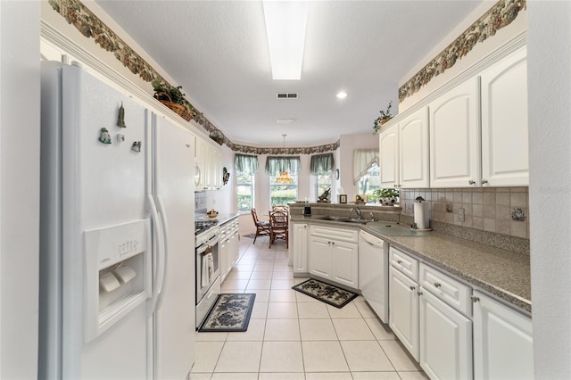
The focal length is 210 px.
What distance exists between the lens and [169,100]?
6.85 feet

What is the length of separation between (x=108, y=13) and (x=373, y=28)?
2.09 meters

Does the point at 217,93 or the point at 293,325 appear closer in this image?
the point at 293,325

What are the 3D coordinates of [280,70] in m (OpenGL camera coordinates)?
(-0.05, 1.31, -2.36)

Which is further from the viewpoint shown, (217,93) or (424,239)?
(217,93)

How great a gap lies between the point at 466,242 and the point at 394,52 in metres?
1.86

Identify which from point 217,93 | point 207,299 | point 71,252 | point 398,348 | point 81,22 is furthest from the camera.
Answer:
point 217,93

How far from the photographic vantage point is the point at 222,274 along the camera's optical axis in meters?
2.88

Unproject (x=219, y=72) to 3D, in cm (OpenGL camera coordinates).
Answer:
(-76, 135, -247)

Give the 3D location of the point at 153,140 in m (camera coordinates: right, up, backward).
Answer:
(-0.65, 0.24, -1.05)

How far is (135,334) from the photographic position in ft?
3.06

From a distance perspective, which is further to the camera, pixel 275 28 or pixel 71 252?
pixel 275 28

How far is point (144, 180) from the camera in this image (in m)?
0.99

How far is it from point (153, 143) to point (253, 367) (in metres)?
1.70

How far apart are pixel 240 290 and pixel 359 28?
3.12 m

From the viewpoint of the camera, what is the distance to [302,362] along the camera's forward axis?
165 centimetres

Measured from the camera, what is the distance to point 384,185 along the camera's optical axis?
255 centimetres

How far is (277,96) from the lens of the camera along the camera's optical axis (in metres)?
3.12

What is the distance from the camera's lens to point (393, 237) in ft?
6.11

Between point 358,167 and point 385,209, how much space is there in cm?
246

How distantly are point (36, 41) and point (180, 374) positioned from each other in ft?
5.55

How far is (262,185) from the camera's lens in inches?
252

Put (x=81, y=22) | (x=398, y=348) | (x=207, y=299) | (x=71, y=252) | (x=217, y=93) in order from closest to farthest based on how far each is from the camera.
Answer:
1. (x=71, y=252)
2. (x=81, y=22)
3. (x=398, y=348)
4. (x=207, y=299)
5. (x=217, y=93)
